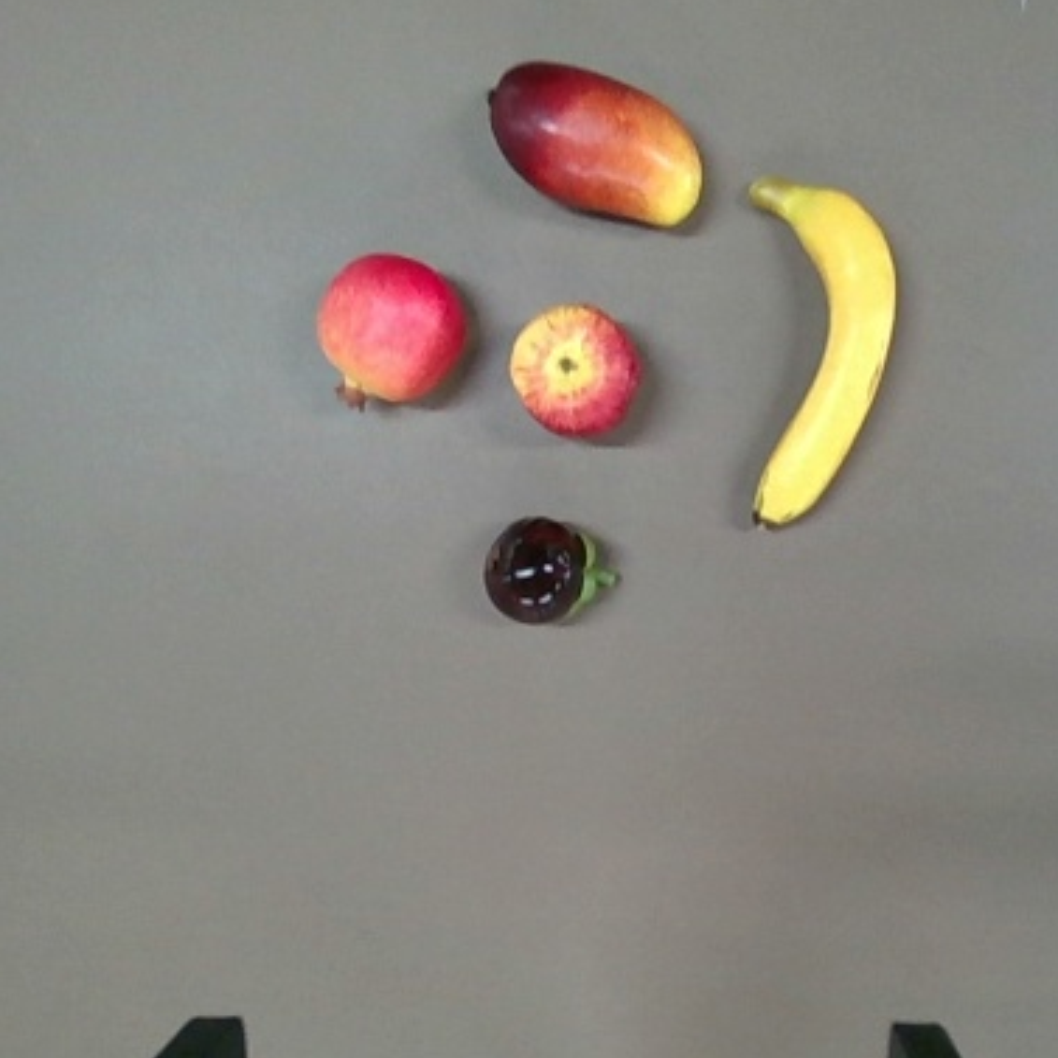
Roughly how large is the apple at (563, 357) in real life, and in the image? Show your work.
Real span ≈ 6.9 cm
Endpoints: (529, 323), (622, 416)
Span in the image = √((622 − 529)² + (416 − 323)²) = 132 px
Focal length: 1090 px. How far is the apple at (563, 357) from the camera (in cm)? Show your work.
Distance from the camera = focal length × real span ÷ span in the image = 1090 × 6.9 ÷ 132 = 57.0 cm
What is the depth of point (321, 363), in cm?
65.2
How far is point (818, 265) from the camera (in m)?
0.590
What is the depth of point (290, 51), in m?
0.622
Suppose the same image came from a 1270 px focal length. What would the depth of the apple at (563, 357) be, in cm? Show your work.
Distance from the camera = focal length × real span ÷ span in the image = 1270 × 6.9 ÷ 132 = 66.4 cm
